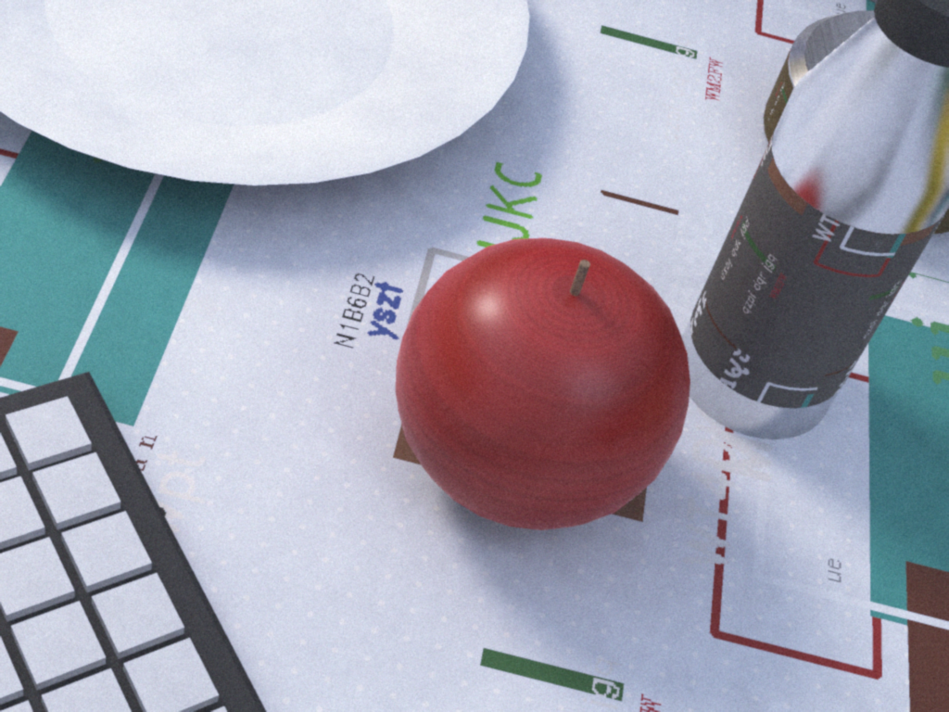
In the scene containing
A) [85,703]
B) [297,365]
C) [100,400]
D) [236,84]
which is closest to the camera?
[85,703]

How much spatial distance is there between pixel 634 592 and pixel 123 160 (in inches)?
7.47

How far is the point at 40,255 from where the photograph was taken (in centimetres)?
44.2

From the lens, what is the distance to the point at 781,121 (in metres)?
0.396

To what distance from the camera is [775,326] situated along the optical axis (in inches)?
16.43

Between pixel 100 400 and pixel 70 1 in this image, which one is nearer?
pixel 100 400

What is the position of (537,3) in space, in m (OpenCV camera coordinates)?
(0.023, -0.130, 0.567)

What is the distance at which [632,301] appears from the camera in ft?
1.243

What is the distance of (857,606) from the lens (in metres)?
0.418

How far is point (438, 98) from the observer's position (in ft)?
1.636

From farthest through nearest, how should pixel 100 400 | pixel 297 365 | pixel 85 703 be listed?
pixel 297 365 > pixel 100 400 > pixel 85 703

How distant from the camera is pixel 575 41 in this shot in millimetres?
557

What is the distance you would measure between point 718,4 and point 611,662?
0.973 feet

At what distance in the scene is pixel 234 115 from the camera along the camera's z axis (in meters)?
0.490

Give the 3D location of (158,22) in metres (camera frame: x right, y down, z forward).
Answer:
(-0.105, -0.111, 0.512)

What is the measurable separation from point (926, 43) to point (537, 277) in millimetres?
106

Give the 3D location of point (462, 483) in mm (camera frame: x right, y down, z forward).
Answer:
(-3, 31, 380)

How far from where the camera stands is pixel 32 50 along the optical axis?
1.590 ft

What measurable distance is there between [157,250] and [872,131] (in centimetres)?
20.7

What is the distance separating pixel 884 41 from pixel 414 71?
191mm

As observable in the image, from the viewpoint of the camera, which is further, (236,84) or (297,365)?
(236,84)

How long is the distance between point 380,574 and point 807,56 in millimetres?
242

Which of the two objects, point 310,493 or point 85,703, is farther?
point 310,493
